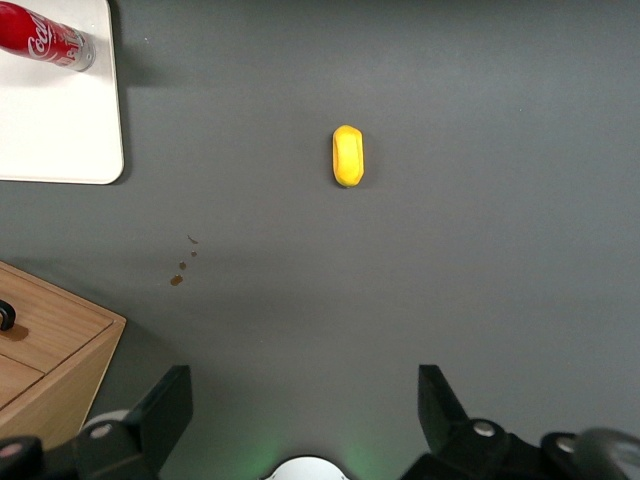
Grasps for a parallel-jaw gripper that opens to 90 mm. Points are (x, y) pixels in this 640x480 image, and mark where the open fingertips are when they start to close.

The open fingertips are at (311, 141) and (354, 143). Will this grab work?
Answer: No

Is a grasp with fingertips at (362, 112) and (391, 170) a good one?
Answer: No

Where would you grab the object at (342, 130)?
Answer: [[326, 157], [368, 156]]

